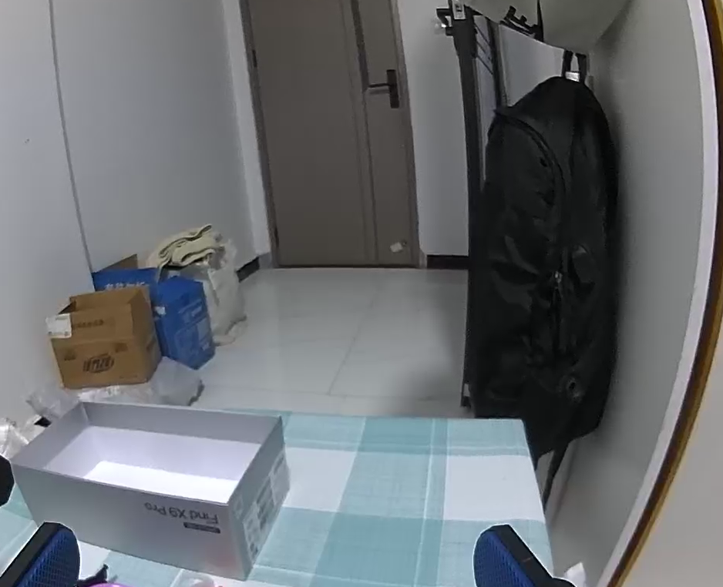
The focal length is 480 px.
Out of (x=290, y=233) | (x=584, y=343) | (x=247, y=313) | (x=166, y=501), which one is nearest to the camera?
(x=166, y=501)

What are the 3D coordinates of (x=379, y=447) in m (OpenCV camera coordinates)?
(0.017, 0.124, 0.371)

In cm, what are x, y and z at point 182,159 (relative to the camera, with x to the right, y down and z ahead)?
(-74.1, -60.5, 190.3)

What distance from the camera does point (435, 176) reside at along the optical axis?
2451mm

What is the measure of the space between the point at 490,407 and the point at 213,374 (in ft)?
3.606

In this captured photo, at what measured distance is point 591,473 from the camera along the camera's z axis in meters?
0.535

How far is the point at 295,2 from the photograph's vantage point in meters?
2.263

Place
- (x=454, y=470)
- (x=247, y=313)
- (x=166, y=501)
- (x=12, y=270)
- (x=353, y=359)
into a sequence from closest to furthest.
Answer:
1. (x=166, y=501)
2. (x=454, y=470)
3. (x=12, y=270)
4. (x=353, y=359)
5. (x=247, y=313)

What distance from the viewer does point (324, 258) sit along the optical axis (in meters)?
2.705

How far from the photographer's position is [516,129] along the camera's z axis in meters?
0.480

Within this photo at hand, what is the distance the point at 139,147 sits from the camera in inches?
62.40

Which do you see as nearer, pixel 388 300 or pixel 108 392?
pixel 108 392

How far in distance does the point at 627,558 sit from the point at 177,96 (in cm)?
213.5

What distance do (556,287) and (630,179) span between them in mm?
148

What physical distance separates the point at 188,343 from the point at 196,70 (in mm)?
1401

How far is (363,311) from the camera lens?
1.971 meters

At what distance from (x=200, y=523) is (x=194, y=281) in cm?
138.1

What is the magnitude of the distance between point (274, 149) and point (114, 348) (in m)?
1.752

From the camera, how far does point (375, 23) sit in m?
2.240

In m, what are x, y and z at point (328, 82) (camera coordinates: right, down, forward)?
(-0.131, -1.150, 2.389)

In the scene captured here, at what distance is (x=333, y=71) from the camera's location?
236.6cm

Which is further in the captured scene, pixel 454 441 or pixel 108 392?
pixel 108 392

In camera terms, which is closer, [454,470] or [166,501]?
[166,501]
